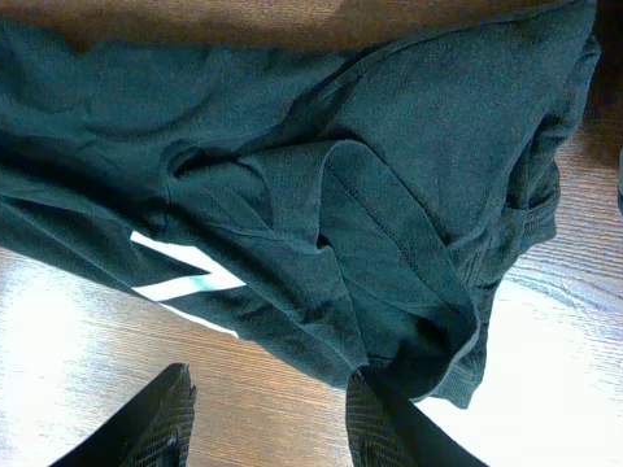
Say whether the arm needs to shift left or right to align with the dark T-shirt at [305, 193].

right

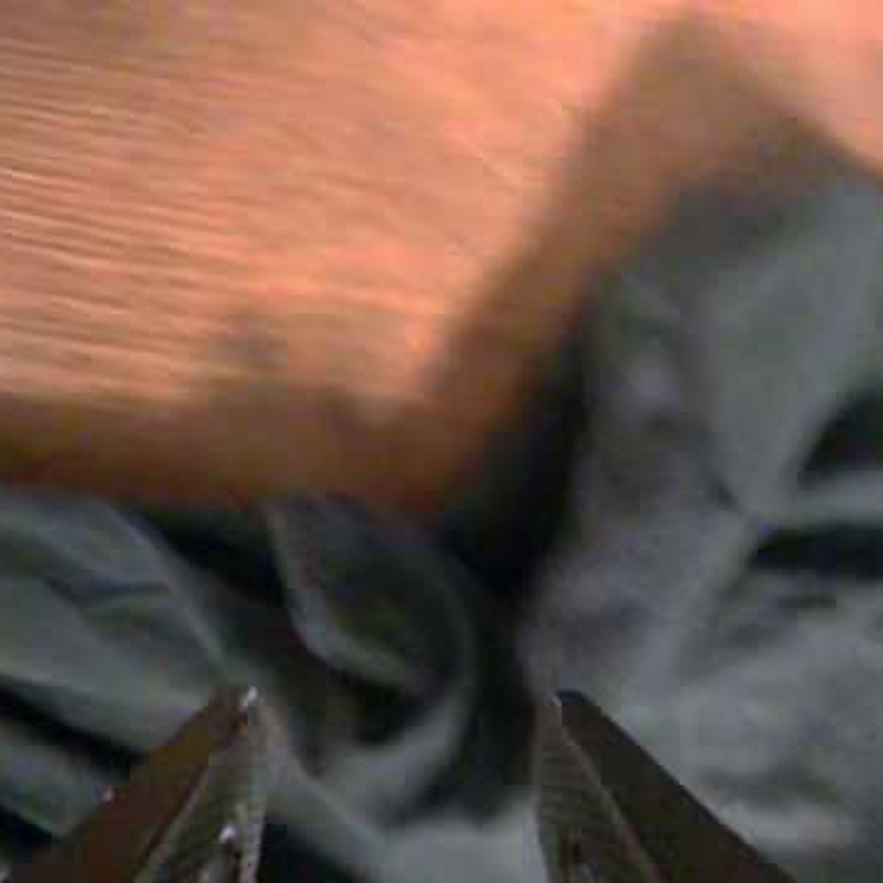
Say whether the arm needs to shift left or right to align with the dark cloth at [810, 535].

right

